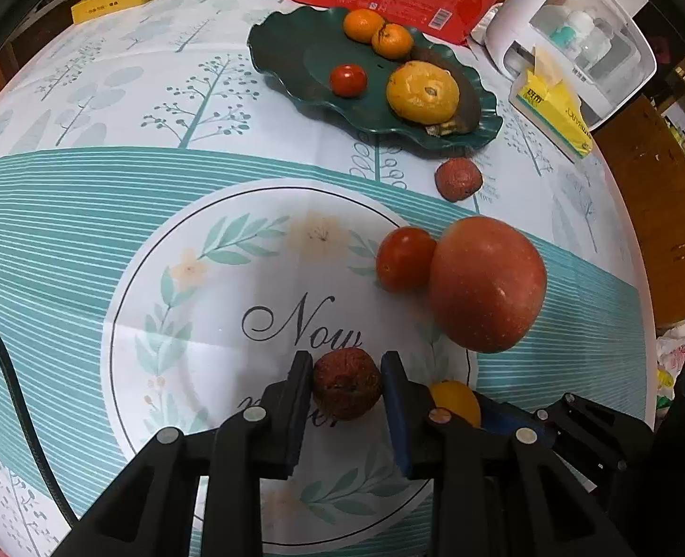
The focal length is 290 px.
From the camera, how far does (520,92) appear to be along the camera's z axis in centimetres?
27.3

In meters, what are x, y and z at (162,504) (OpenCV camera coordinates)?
(-0.040, 0.050, 0.040)

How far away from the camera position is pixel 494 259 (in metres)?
0.11

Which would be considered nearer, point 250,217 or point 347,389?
point 347,389

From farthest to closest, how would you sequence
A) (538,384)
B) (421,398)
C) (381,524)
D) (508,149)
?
(508,149)
(538,384)
(381,524)
(421,398)

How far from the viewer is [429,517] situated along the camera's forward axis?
117mm

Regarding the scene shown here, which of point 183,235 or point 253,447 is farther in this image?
point 183,235

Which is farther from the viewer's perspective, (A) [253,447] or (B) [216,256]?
(B) [216,256]

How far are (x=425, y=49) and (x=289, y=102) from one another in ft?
0.57

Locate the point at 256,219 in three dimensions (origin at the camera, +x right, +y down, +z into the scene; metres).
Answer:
(-0.045, -0.031, 0.147)

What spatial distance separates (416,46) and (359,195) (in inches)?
8.74

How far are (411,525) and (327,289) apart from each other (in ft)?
0.46

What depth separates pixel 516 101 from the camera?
28.6 centimetres

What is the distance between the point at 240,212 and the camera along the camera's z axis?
0.15 m

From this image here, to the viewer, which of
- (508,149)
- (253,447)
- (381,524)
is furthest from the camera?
(508,149)

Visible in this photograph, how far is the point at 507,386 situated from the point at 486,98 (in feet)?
0.88

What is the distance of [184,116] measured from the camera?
15.7cm

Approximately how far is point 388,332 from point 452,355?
0.04 m

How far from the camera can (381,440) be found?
12.7 centimetres

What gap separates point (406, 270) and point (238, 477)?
11.0 centimetres

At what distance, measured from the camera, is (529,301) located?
0.10 m

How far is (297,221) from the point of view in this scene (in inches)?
6.01

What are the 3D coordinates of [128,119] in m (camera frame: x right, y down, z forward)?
(-0.155, -0.118, 0.145)
